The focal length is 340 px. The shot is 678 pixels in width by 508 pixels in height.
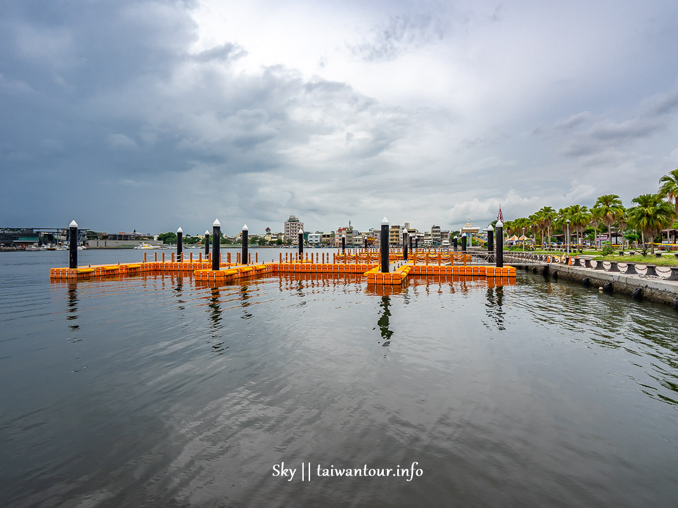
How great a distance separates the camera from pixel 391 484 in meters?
4.45

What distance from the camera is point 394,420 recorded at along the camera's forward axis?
5.98 m

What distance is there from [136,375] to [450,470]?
23.2 ft

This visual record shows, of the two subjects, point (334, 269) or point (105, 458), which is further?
point (334, 269)

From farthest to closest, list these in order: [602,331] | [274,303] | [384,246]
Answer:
[384,246] → [274,303] → [602,331]

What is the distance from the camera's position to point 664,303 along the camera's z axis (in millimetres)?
16831

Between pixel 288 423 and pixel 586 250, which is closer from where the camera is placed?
pixel 288 423

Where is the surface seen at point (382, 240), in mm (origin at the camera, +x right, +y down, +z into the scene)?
(3312, -998, 25612)

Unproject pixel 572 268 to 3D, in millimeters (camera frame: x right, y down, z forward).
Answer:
(20486, 1343, 29359)

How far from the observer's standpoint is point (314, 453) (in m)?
5.05

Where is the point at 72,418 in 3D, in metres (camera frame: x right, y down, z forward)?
(-4.73, 2.93, 6.19)

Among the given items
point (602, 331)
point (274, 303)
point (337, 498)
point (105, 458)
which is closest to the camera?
point (337, 498)

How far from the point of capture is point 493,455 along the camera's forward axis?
4936 millimetres

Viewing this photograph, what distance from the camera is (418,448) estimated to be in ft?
16.9

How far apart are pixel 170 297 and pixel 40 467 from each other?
618 inches

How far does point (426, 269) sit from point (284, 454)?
28.7 meters

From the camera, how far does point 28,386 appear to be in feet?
24.7

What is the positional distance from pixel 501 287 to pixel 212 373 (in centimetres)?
2262

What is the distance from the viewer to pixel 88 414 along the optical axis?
629cm

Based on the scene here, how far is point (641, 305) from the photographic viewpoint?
17.1 m

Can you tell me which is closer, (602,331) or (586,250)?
(602,331)

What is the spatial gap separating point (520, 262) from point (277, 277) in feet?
94.6

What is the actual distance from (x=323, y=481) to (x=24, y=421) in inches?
217
